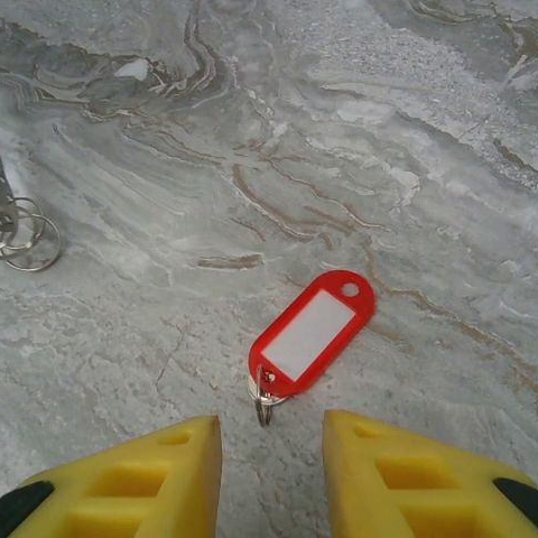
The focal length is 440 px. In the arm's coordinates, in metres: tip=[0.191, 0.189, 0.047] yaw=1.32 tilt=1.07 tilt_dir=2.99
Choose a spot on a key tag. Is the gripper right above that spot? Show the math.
Key tag: pixel (311, 333)
Spot straight below the gripper: (294, 465)
Gap right in the image ≈ 0.007 m
Gap up in the image ≈ 0.038 m
Image right, in the arm's axes = (cos(yaw), sin(yaw)) = (cos(1.32), sin(1.32)) = (0.248, 0.969)
Image up, in the arm's axes = (-sin(yaw), cos(yaw)) = (-0.969, 0.248)
Move = gap right × image right + gap up × image up = 0.007 × (0.248, 0.969) + 0.038 × (-0.969, 0.248) = (-0.035, 0.016) m
Goal = tip + move = (0.191, 0.189) + (-0.035, 0.016) = (0.156, 0.205) m
Length of the move = √((-0.035)² + 0.016²) = 0.038 m
Lined up (within 0.02 m)? 0.038 ≥ 0.02, so no
